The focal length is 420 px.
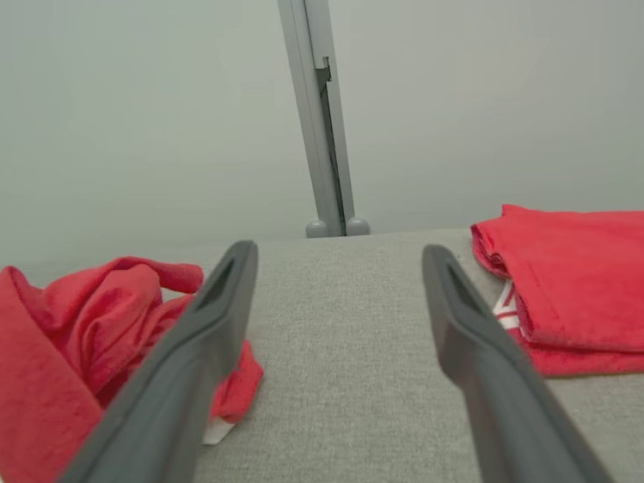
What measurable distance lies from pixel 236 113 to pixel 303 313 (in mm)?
430

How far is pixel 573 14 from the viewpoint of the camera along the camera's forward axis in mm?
495

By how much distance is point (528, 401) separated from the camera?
65mm

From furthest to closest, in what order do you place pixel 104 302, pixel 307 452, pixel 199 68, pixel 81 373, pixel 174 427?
pixel 199 68 > pixel 307 452 > pixel 104 302 > pixel 81 373 > pixel 174 427

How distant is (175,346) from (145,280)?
0.133 meters

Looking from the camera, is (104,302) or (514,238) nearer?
(104,302)

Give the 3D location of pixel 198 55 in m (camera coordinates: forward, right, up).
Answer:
(0.600, -0.177, 0.267)

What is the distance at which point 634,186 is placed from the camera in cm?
58.8

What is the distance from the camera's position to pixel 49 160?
73.0 centimetres

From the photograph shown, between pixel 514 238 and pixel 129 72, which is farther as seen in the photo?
pixel 129 72

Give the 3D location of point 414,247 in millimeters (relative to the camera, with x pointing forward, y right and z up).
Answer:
(375, 84, -5)

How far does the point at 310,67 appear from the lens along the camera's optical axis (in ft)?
1.935

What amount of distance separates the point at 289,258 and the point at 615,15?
0.506 m

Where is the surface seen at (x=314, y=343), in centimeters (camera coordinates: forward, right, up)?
(27.0, -0.5, -6.5)

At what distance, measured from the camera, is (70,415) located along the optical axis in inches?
5.83

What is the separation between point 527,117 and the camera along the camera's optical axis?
56.7cm

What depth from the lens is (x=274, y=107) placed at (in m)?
0.621

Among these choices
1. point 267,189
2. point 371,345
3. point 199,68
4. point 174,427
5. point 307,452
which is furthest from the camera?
point 267,189

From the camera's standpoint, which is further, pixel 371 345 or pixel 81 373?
pixel 371 345

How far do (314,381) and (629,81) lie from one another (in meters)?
0.577

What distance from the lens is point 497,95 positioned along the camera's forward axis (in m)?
0.560

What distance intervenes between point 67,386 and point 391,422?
14.4 cm

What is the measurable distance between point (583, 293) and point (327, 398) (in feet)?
0.526
